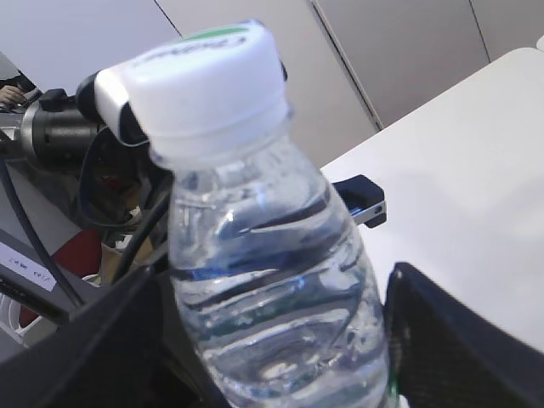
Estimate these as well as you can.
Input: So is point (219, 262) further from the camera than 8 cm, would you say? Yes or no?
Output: Yes.
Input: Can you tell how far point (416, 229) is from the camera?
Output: ~57.6 cm.
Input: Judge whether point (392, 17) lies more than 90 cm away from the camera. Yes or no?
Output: Yes.
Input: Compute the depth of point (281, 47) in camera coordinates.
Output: ~118.8 cm.
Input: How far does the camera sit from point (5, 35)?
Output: ~114.2 cm.
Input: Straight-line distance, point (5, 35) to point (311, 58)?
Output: ~84.2 cm.
